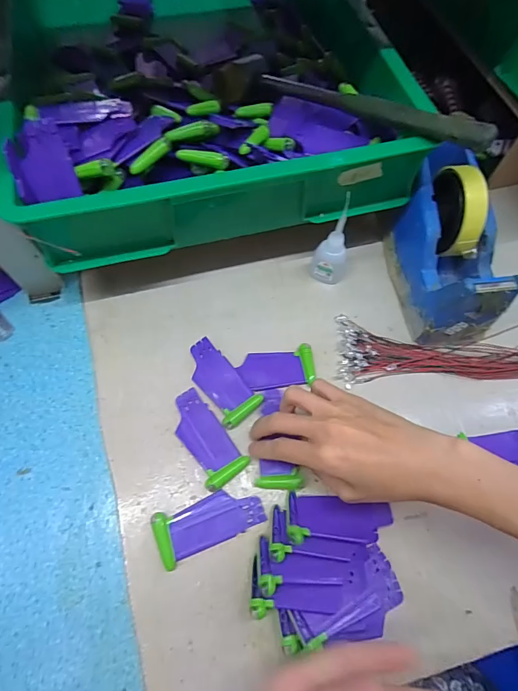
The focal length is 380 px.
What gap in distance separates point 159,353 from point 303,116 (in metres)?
0.275

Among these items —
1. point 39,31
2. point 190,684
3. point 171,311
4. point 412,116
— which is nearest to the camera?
point 190,684

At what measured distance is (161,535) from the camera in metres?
0.313

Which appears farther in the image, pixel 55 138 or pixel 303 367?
pixel 303 367

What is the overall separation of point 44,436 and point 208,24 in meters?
0.540

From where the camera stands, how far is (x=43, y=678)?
277 mm

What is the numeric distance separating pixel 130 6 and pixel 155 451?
551 mm

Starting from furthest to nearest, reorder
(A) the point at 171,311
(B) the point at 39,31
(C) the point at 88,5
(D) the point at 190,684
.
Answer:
(C) the point at 88,5 > (B) the point at 39,31 > (A) the point at 171,311 > (D) the point at 190,684

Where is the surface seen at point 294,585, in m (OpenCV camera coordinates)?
(0.028, 0.186, 0.295)

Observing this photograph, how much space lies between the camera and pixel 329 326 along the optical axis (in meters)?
0.402

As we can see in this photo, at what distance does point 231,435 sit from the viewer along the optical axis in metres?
0.353

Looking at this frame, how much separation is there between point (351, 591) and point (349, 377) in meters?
0.179

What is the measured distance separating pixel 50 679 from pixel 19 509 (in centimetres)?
12.5

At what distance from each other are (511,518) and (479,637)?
0.398 ft

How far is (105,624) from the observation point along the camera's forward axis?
0.293 m

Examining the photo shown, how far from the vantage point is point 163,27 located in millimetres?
487

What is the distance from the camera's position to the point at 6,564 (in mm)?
306

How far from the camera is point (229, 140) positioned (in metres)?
0.358

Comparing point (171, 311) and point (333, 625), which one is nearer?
point (333, 625)

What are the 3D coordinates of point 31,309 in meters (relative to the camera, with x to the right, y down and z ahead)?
(-0.235, -0.037, 0.392)

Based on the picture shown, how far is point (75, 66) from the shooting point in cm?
42.4

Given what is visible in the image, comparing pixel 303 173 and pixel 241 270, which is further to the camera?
pixel 241 270

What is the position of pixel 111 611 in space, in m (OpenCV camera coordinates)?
(-0.116, 0.207, 0.297)
